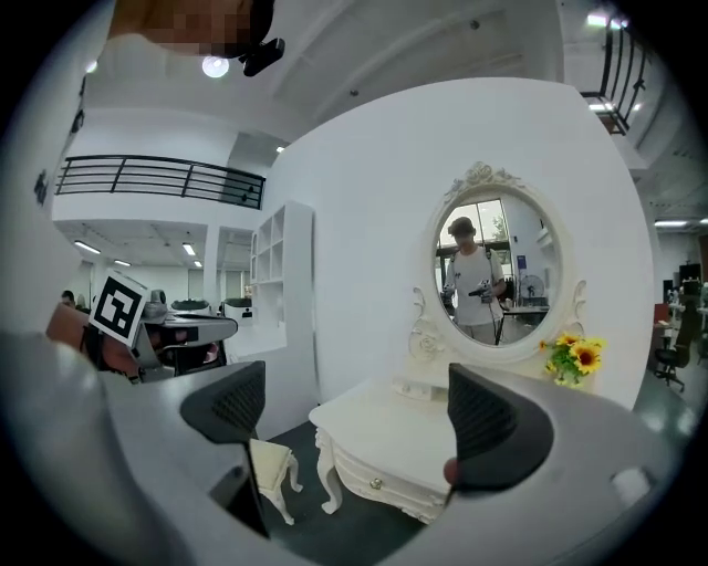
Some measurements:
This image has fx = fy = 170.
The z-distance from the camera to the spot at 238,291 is 3521 millimetres.
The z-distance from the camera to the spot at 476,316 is 534 millimetres.
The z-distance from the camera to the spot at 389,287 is 846 millimetres.
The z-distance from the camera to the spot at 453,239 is 587 millimetres.
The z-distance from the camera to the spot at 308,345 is 1303 millimetres.
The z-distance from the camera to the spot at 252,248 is 1830 millimetres.
